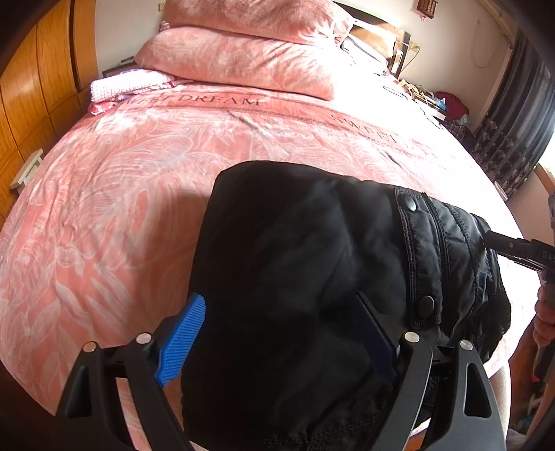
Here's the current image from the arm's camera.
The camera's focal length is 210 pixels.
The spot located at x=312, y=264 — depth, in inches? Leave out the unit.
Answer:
5.2
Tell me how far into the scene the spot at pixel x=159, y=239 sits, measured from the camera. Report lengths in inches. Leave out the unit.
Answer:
8.0
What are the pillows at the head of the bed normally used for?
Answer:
Resting the head while sleeping
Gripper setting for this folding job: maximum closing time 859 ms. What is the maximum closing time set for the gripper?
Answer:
859 ms
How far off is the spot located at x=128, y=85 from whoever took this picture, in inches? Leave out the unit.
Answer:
15.1
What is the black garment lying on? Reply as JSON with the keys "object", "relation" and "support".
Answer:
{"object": "black garment", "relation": "on", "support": "bed"}
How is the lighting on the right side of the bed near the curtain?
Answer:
Bright, with washed-out highlights
